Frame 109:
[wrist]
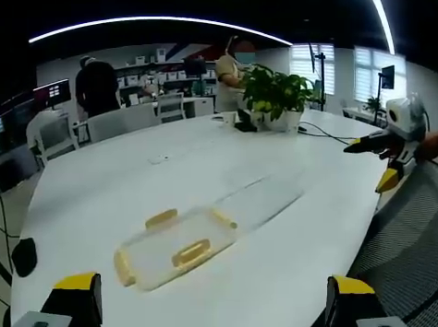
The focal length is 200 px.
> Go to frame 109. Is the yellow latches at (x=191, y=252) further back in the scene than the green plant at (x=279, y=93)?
no
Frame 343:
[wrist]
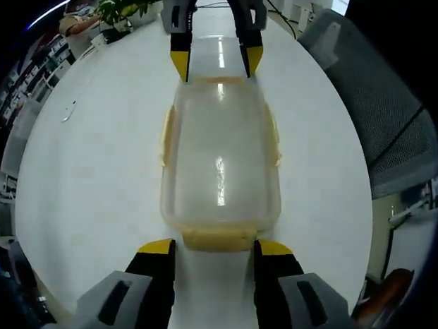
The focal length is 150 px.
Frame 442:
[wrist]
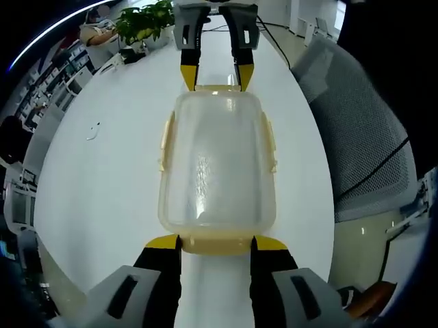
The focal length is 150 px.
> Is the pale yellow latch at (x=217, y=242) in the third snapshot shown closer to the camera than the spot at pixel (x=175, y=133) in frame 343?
yes
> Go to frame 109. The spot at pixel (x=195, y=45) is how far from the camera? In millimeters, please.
5818 millimetres
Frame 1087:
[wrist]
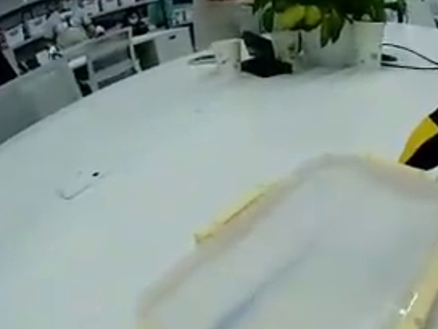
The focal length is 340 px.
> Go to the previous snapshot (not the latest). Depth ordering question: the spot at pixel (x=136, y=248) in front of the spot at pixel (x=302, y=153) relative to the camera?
yes
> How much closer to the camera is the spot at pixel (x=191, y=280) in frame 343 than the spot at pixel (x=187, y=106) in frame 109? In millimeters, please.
3548 millimetres
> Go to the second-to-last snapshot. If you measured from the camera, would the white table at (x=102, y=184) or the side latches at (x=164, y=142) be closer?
the side latches
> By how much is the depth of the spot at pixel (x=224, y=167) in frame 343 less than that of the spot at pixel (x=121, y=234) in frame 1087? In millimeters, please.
171 millimetres
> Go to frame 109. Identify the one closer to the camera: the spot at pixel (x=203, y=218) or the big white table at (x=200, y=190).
the spot at pixel (x=203, y=218)
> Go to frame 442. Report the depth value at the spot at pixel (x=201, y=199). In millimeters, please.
124 millimetres
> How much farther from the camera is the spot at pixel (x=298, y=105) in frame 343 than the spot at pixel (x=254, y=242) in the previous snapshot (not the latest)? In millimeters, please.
78 millimetres
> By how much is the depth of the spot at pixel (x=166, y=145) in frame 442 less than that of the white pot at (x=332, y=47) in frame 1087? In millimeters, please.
570 millimetres
